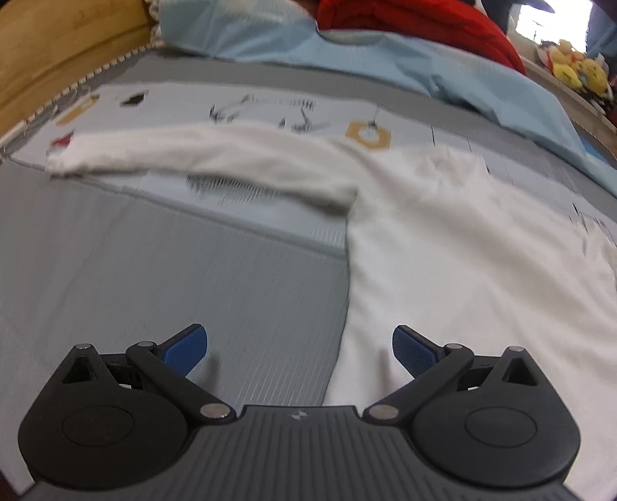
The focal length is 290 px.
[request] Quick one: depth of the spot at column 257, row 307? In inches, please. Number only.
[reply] 8
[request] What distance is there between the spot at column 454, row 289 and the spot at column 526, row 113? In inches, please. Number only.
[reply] 23
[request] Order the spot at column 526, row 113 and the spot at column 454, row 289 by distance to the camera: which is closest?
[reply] spot at column 454, row 289
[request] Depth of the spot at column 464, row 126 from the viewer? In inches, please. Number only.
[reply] 17
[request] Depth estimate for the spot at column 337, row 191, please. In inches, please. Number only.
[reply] 11
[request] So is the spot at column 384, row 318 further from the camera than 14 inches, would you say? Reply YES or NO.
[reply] NO
